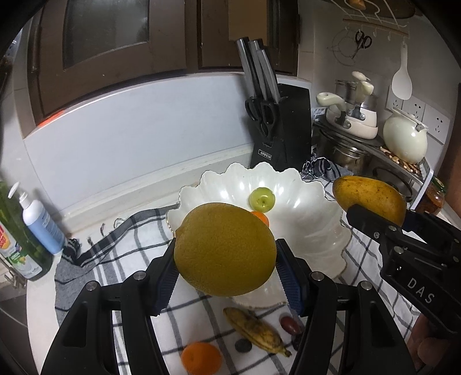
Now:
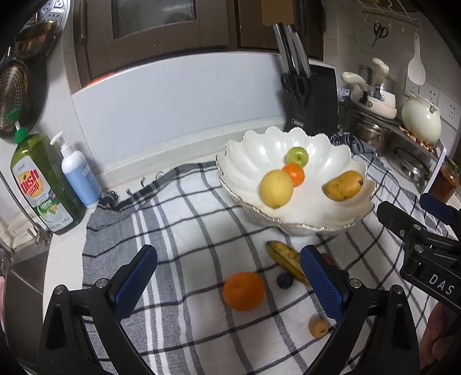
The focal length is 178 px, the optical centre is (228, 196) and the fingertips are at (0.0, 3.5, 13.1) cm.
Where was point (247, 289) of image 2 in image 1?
[201, 361]
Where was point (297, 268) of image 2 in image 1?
[254, 338]
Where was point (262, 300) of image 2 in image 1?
[220, 366]
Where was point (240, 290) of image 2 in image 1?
[195, 362]
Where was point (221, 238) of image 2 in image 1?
[178, 301]
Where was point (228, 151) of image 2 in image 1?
[183, 201]
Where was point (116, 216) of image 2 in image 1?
[79, 271]
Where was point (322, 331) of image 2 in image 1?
out of view
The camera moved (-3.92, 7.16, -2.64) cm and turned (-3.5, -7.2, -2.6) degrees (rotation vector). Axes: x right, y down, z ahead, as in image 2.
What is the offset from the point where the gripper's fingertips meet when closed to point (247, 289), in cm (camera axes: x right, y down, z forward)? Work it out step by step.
Same point in image 1: (201, 361)
Lens distortion: too large to triangulate
Estimated depth ≈ 16.6 cm
Right of the camera ≈ 1.9 cm
Down from the camera ≈ 9.7 cm
From the fingertips = (right, down, depth) - fingertips = (1.9, 9.7, 16.6) - (0.0, 3.5, 13.1) = (1.9, 6.2, 3.5) cm
If I closed now, would that point be between the fingertips? no
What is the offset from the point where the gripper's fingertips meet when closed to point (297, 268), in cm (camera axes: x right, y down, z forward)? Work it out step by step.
Same point in image 1: (254, 338)
Lens distortion: too large to triangulate
Estimated depth ≈ 19.0 cm
Right of the camera ≈ 8.3 cm
Down from the camera ≈ 8.7 cm
From the fingertips = (right, down, depth) - fingertips = (8.3, 8.7, 19.0) - (0.0, 3.5, 13.1) = (8.3, 5.2, 5.9) cm
If I closed now, would that point be between the fingertips? no
